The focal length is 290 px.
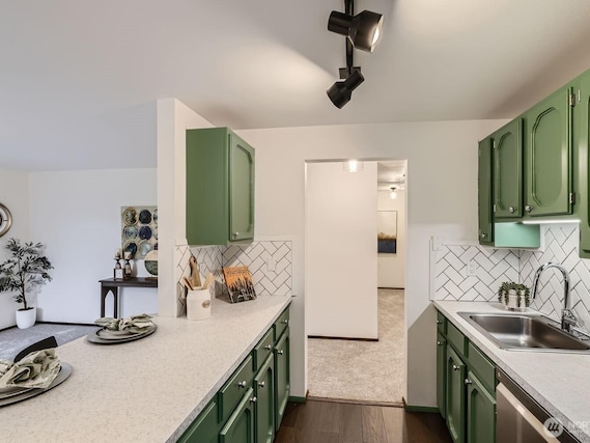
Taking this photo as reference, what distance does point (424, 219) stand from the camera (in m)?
2.29

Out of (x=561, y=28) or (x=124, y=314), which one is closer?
(x=561, y=28)

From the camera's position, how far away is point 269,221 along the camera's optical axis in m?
2.53

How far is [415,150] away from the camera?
231cm

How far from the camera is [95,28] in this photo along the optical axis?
1247 mm

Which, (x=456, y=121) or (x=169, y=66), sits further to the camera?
(x=456, y=121)

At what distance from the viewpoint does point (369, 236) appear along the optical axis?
3.77 meters

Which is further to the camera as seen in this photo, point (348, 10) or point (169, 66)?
point (169, 66)

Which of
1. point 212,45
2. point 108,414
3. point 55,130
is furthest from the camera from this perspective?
point 55,130

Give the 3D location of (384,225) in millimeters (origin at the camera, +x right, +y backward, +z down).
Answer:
(2136, -6910, 100)

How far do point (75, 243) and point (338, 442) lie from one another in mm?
4688

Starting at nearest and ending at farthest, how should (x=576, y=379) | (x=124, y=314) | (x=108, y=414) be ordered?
(x=108, y=414) < (x=576, y=379) < (x=124, y=314)

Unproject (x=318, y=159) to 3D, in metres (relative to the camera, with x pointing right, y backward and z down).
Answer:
(0.21, -2.46, -0.52)

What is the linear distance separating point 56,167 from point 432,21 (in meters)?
5.17

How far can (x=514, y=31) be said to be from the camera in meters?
1.18

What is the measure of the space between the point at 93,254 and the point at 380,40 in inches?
196

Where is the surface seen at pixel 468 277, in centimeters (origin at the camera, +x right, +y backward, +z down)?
(135, -222, 44)

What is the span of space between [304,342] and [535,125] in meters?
2.18

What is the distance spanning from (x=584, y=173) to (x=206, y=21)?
5.38ft

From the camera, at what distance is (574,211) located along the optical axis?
121cm

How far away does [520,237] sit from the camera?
1.92 m

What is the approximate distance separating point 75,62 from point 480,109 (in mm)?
2452

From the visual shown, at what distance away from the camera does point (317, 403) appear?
8.05 feet
